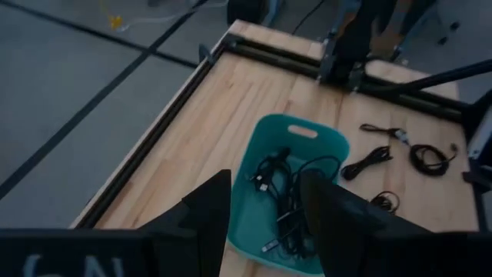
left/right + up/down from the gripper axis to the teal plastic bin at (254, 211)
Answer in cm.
right 0.2 centimeters / down 25.8 centimeters
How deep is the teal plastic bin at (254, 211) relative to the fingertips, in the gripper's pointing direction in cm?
33.8 centimeters
